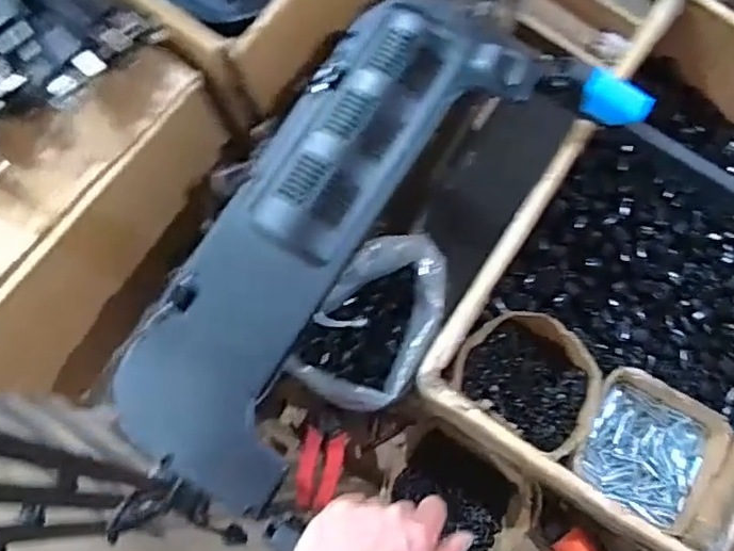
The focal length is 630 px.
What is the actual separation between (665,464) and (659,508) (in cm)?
5.6

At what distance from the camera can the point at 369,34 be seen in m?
0.60

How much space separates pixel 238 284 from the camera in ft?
1.87

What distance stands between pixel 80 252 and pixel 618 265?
57.8 centimetres

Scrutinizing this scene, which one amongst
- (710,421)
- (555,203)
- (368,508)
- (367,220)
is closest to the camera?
(368,508)

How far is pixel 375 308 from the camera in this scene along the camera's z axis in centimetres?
69.1

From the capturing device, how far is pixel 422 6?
2.010 feet

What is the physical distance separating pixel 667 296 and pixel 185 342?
551 mm

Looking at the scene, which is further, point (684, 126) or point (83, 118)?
point (684, 126)

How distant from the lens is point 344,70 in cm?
60.1

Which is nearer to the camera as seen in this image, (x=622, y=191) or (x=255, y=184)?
(x=255, y=184)

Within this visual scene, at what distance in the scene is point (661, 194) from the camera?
2.578 feet

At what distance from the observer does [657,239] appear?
2.446 ft

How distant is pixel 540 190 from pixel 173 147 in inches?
14.32

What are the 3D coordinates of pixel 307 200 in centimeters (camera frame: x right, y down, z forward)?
(-4.7, -6.2, 57.1)

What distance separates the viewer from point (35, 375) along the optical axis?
672mm

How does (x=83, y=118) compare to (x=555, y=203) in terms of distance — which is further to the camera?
(x=555, y=203)

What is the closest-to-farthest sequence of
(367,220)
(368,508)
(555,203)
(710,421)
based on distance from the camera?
(368,508), (367,220), (710,421), (555,203)

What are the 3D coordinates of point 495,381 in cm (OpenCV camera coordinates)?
(15.3, 12.5, 72.1)

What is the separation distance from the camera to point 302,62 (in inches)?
26.31

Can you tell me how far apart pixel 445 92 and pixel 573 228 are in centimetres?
26.8

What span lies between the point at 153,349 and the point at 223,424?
0.282 ft

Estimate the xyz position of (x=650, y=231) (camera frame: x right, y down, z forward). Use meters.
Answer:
(0.340, -0.053, 0.720)
